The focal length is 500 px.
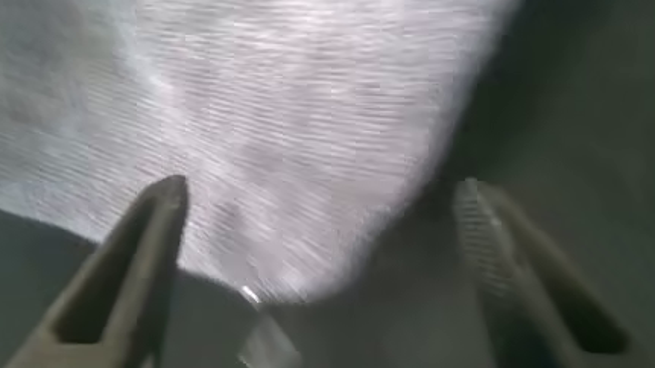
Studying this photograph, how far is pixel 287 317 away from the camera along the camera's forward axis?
0.222 metres

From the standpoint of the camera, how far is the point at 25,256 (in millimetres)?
247

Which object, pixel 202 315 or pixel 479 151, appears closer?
pixel 479 151

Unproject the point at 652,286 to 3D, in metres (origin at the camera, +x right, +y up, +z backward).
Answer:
(0.121, -0.039, -0.194)

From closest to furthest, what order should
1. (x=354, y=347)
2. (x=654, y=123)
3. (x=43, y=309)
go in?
(x=654, y=123) < (x=354, y=347) < (x=43, y=309)

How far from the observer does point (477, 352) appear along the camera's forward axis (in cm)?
20.7

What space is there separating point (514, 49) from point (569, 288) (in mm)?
124

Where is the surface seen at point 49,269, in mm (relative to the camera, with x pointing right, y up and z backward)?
(-147, -45, -245)

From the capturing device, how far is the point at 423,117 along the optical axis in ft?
0.664

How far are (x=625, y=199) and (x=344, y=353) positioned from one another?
0.127m

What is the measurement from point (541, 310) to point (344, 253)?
0.388 feet

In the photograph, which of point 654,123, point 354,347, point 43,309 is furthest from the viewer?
point 43,309

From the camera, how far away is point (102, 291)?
9.0 centimetres

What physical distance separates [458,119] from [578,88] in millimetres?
44

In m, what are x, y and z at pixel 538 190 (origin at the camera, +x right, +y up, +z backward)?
(0.082, -0.003, -0.201)

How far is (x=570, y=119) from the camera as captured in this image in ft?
0.653

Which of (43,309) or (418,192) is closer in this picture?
(418,192)

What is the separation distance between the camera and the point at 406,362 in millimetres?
212

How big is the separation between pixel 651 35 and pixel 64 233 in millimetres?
268

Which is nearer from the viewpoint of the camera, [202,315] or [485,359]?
[485,359]

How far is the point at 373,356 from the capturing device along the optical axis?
21.5 cm

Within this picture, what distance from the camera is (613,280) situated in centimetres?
19.6
